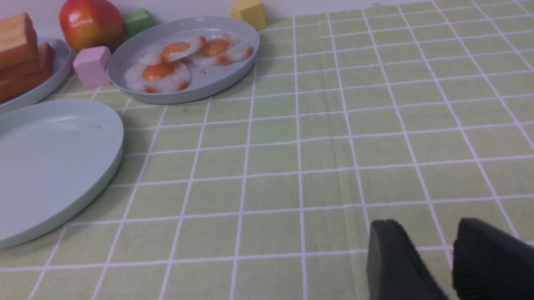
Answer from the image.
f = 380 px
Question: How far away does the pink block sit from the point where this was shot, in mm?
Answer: 451 mm

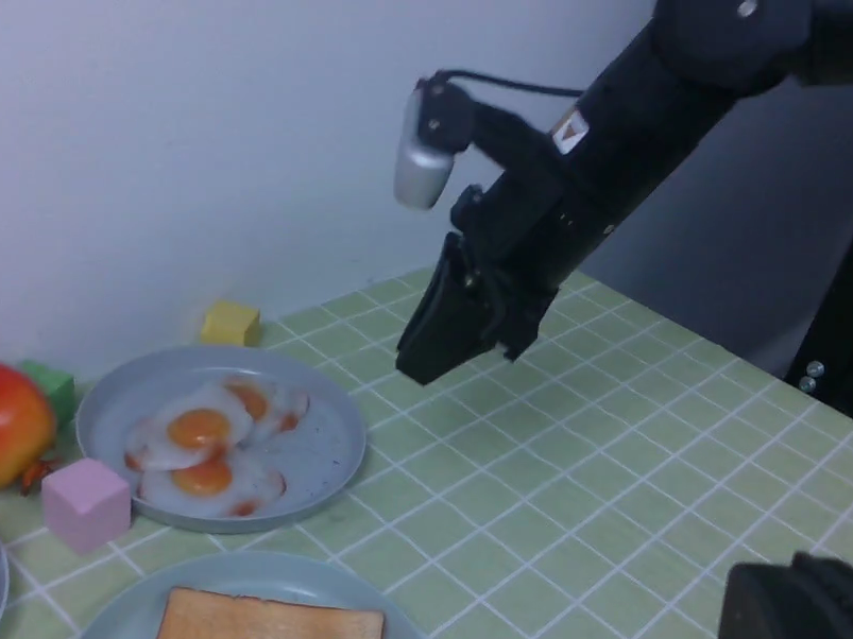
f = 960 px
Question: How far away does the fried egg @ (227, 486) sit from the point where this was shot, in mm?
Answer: 626 mm

